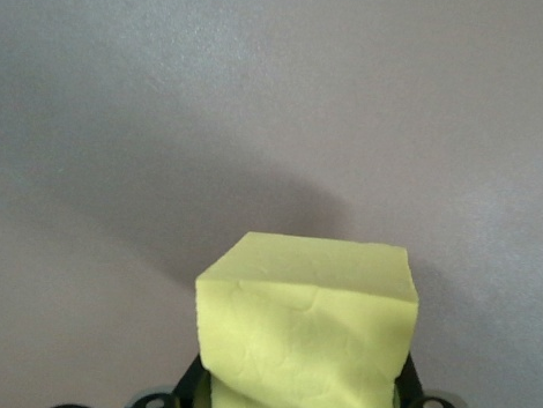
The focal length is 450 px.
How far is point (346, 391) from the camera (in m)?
0.13
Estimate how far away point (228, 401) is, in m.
0.13
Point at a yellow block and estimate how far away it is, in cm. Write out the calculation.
Location: (305, 319)
Endpoints: (199, 346), (402, 365)
Size in pixels = √((402 − 199)² + (365 − 346)²) = 204 px
Actual size ≈ 5.9 cm
Depth = focal length × actual size / size in pixels = 450 × 5.9 / 204 = 13.0 cm
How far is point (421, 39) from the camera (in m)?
0.22
